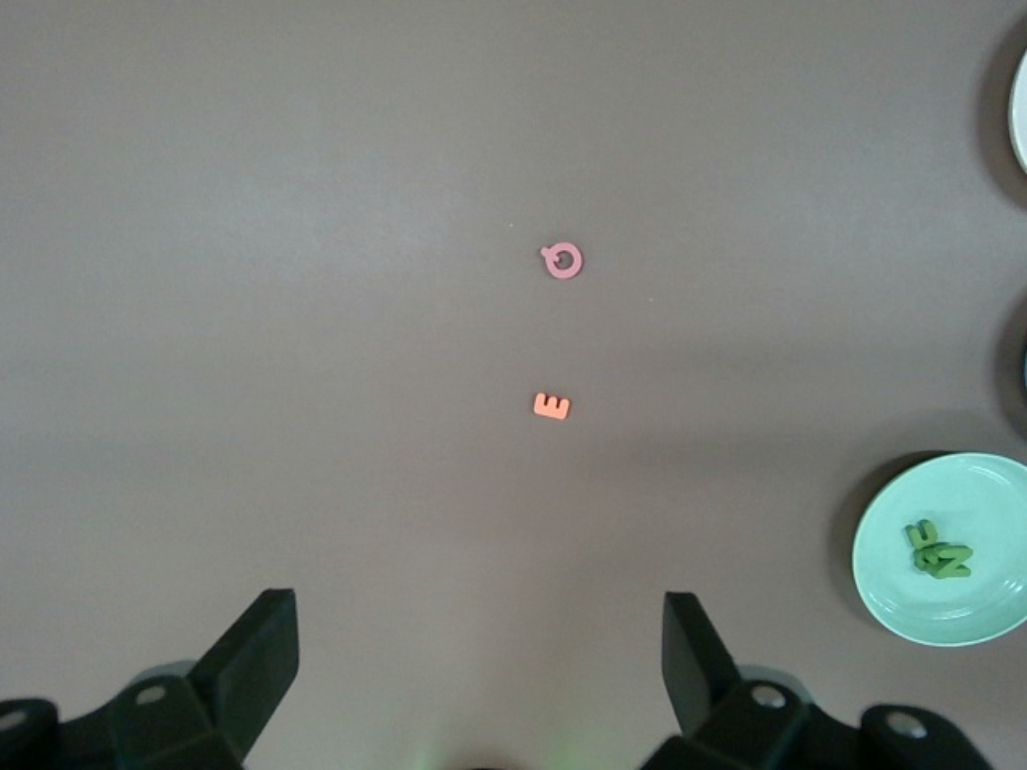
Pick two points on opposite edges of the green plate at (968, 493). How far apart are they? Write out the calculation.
Actual size ≈ 18.9 cm
Edge pixels: (939, 457), (939, 645)
Size in the image = 645 - 457 = 188 px
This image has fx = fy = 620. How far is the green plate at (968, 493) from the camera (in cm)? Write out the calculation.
Distance = focal length · actual size / size in the image = 620 · 18.9 / 188 = 62.3 cm
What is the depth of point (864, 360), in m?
0.59
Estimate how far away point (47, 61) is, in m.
0.56
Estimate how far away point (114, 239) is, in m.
0.59
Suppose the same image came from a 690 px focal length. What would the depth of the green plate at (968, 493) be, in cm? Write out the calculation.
Distance = focal length · actual size / size in the image = 690 · 18.9 / 188 = 69.4 cm
